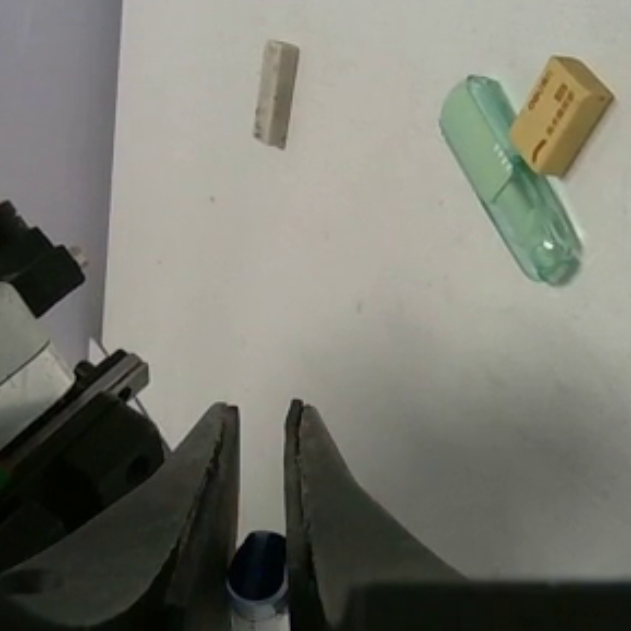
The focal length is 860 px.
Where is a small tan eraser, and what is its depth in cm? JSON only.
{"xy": [566, 105], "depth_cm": 26.9}
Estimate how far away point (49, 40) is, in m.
0.761
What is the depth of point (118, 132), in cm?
76.4
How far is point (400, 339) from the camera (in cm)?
38.1
